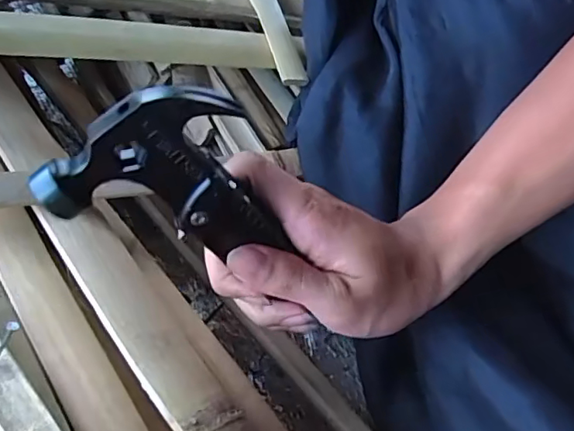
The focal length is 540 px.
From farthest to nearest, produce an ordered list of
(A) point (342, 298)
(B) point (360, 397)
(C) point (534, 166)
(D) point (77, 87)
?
1. (D) point (77, 87)
2. (B) point (360, 397)
3. (C) point (534, 166)
4. (A) point (342, 298)

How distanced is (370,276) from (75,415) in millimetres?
149

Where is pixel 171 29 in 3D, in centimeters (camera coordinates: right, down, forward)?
(-7.7, -12.5, 37.5)

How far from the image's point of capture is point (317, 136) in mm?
365

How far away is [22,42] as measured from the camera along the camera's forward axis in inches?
12.97

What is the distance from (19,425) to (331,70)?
276mm

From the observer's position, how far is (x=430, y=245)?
0.933 feet

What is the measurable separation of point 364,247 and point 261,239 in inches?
1.92

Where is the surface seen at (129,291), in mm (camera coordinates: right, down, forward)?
(-82, 40, 288)

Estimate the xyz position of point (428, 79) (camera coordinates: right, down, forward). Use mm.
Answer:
(94, -89, 357)

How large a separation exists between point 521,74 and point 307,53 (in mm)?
150

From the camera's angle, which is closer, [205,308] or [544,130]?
[544,130]

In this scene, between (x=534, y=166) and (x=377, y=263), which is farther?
(x=534, y=166)

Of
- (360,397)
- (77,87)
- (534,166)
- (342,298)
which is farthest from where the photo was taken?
(77,87)

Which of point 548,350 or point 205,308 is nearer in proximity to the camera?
point 548,350

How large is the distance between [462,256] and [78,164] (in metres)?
0.20

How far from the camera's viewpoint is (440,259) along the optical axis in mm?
284

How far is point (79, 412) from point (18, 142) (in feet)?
0.53

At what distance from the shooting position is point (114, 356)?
10.59 inches

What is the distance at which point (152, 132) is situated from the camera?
0.632 feet

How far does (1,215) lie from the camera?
295mm

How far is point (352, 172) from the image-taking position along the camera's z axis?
0.35m

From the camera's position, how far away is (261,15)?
407mm
